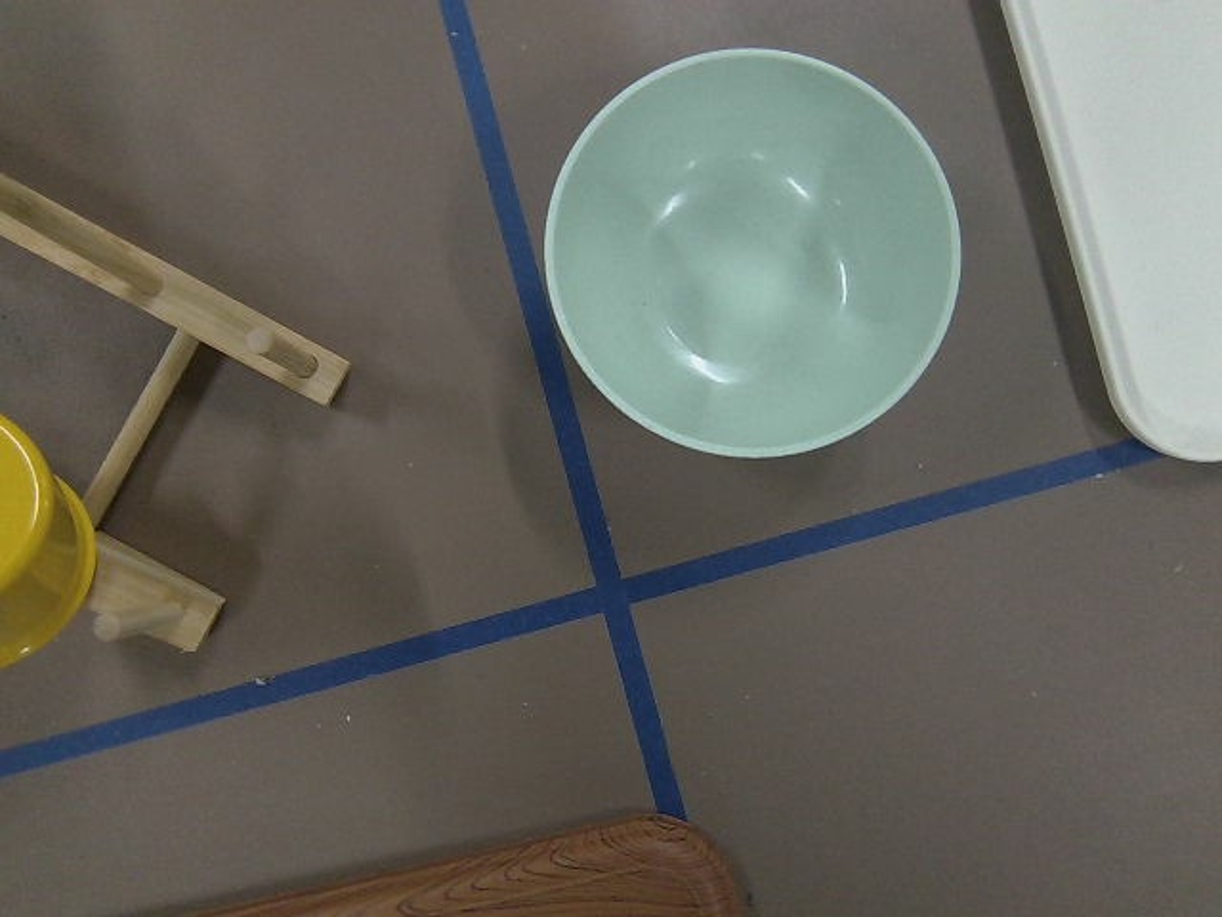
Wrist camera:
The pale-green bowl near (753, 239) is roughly 13.3 centimeters across.
